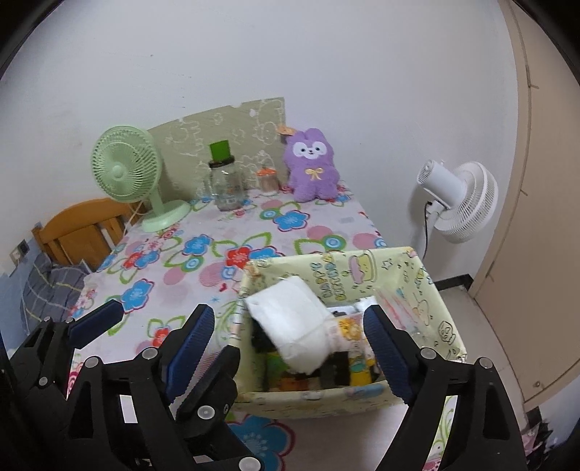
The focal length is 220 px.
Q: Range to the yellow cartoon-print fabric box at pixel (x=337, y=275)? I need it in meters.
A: Somewhere near 0.253 m.
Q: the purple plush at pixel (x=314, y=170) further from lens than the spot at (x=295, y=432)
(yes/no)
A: Yes
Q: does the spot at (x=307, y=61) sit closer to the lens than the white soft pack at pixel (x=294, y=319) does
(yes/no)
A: No
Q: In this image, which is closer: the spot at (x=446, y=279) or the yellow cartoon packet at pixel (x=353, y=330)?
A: Should be the yellow cartoon packet at pixel (x=353, y=330).
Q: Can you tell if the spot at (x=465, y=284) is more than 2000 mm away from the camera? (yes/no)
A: No
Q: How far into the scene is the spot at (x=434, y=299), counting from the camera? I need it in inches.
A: I'd estimate 6.9 in.
